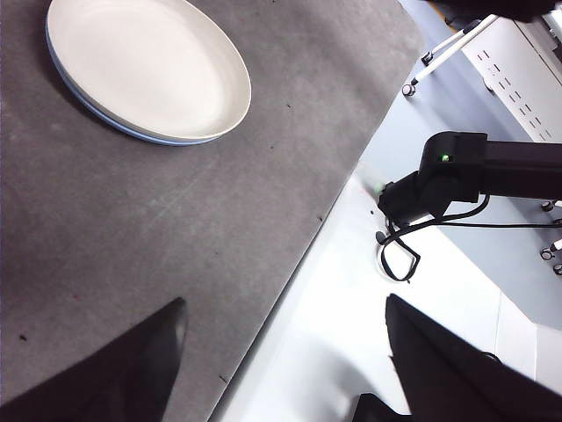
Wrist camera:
What distance is there between the white plate at pixel x=144, y=67 and the blue plate at pixel x=87, y=104, in millimeters? Approx. 91 mm.
Is the white plate at pixel x=144, y=67 out past 800 mm from the camera? Return a boolean. False
How far into the scene is the spot at x=62, y=183, counting from the camera, in millimeters? Approx. 332 mm.
From the camera's point of view, is the spot at x=184, y=14 more than 610 mm away? Return a boolean. False
How far is the blue plate at pixel x=87, y=104 from me, looking through this camera, in millimeters? Approx. 355 mm.
Give me the range from the camera to the spot at x=271, y=242. [millimeters] Approx. 436 mm.
I want to know how far the spot at x=234, y=174 is from the spot at x=184, y=14. [millimeters] Approx. 200 mm.
